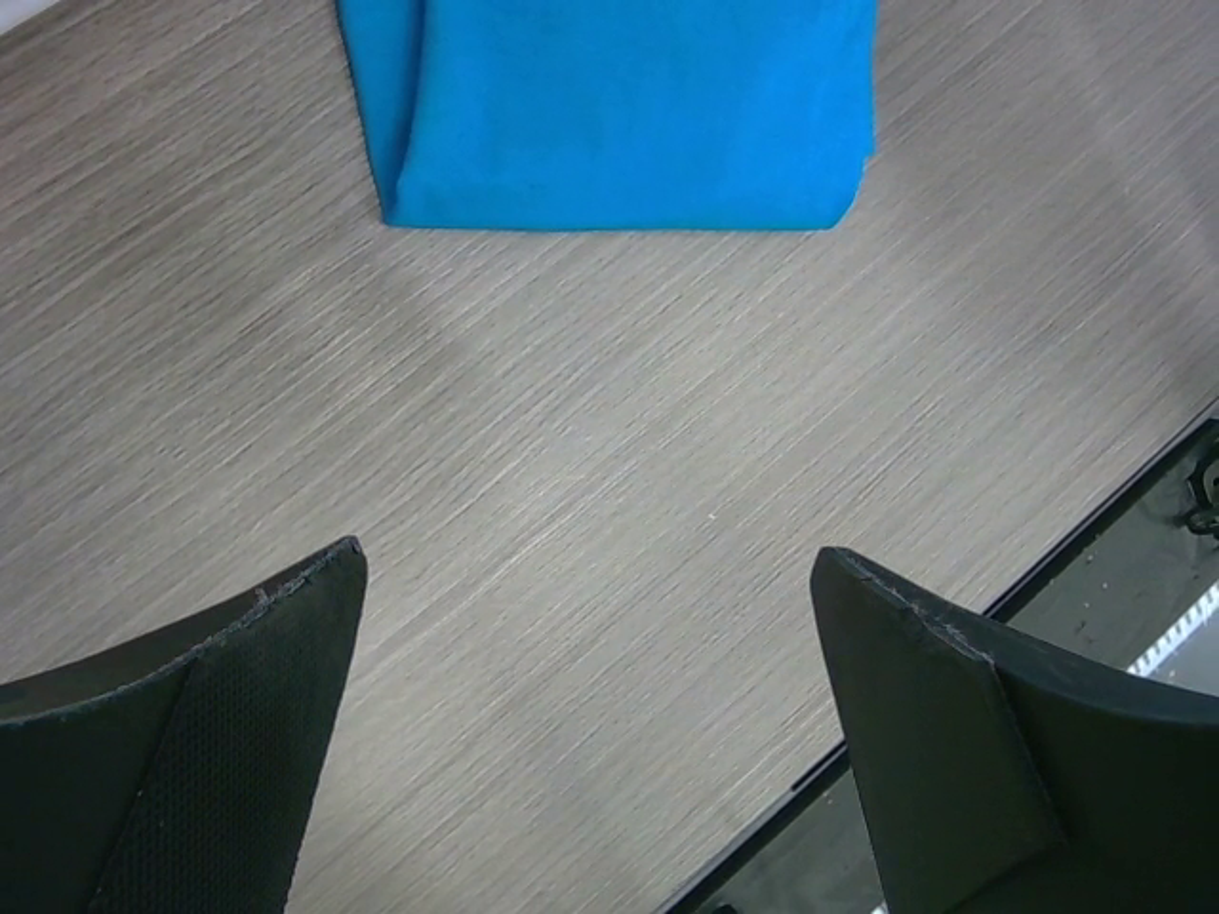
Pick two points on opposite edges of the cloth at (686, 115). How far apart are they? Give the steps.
Actual span ≈ 22.2 cm
Opposite edges: (360, 115), (871, 115)
Apparent span = 871 - 360 = 511 px
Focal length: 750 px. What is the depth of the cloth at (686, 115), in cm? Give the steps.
Distance = focal length · actual span / apparent span = 750 · 22.2 / 511 = 32.6 cm
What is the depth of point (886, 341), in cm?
39.7
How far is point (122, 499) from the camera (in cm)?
29.4
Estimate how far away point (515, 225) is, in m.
0.313
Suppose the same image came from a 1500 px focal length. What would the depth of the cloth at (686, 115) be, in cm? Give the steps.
Distance = focal length · actual span / apparent span = 1500 · 22.2 / 511 = 65.2 cm
